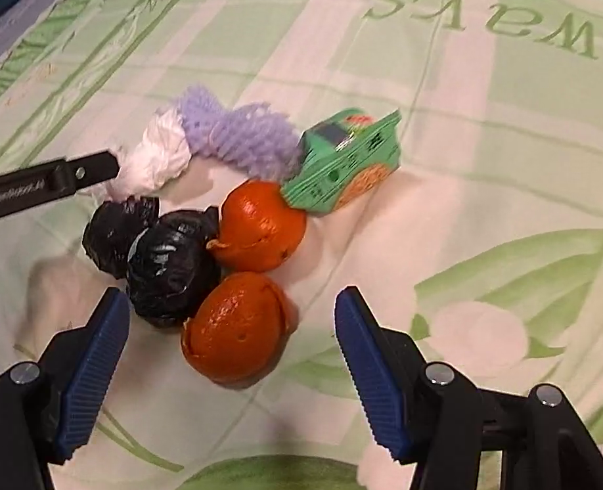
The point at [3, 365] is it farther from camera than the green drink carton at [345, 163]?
yes

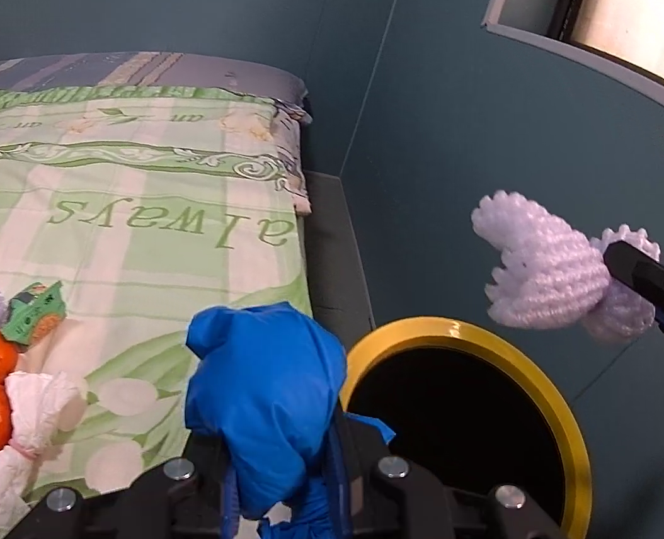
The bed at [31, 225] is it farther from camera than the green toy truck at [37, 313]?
yes

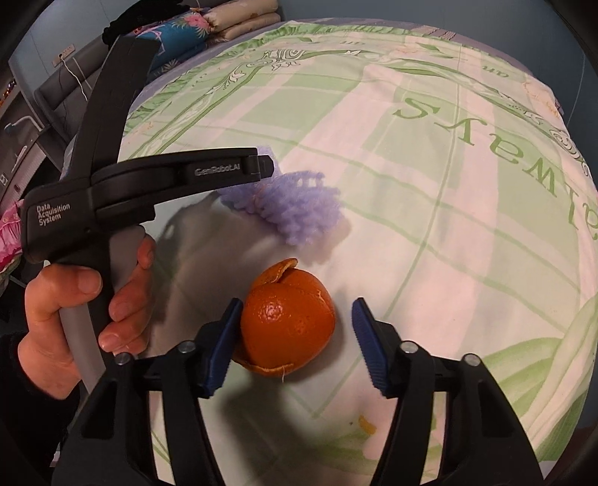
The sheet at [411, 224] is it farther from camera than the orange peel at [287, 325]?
yes

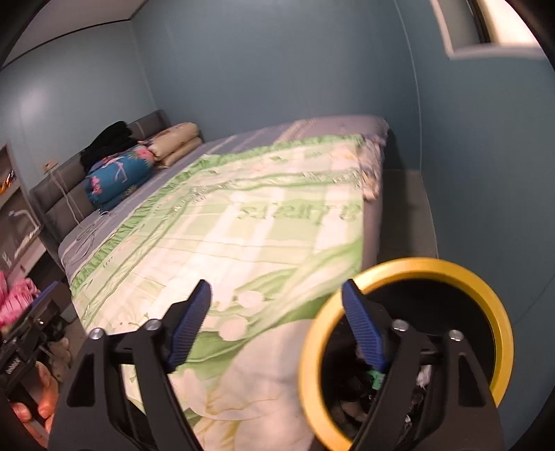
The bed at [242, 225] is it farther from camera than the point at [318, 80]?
no

